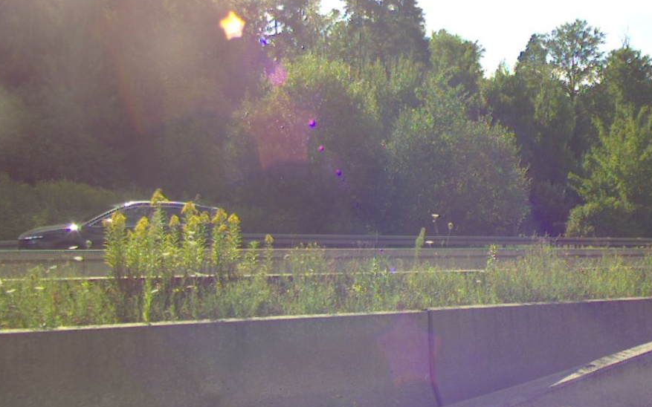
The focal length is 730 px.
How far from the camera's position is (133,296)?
4.73 m

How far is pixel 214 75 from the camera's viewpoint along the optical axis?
146 feet

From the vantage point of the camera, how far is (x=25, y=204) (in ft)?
88.4

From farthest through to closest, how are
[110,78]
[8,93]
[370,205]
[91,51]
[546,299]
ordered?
[110,78], [91,51], [8,93], [370,205], [546,299]

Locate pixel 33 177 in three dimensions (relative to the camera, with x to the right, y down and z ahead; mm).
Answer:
(-12719, -1061, 32807)

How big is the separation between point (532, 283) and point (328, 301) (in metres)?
1.94

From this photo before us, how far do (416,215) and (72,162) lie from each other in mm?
16818

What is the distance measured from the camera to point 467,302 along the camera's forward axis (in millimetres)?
5596

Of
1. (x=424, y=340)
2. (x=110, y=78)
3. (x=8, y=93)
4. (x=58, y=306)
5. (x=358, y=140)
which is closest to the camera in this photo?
(x=58, y=306)

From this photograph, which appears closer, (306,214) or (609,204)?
(306,214)

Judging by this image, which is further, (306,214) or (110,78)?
(110,78)

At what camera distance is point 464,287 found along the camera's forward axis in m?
6.59

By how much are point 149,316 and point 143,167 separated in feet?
137

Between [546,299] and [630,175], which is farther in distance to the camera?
[630,175]

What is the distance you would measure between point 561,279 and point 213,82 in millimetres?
36390

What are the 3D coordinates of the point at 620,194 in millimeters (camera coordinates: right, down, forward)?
(15089, -406, 36700)

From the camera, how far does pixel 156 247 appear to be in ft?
20.5

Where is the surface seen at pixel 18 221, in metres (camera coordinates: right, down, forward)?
(-10.00, 0.58, 24.52)

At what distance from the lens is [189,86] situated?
39696mm

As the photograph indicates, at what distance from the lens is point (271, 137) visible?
26.0 metres

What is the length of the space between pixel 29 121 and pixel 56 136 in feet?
6.10

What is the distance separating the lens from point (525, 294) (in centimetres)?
622

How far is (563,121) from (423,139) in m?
37.8
